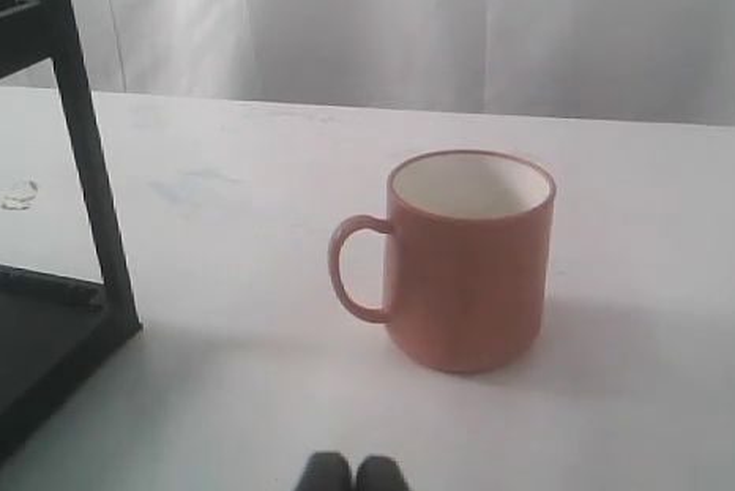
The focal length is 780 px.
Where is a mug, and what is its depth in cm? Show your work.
Position in the image: (450, 275)
Endpoints: (330, 246), (545, 270)
Apparent span = √((545 - 330)² + (270 - 246)²) = 216 px
Physical span ≈ 10.8 cm
Distance = focal length · physical span / apparent span = 780 · 10.8 / 216 = 39.0 cm
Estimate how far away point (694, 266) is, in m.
0.489
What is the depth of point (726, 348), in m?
0.417
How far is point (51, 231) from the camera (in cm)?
55.4
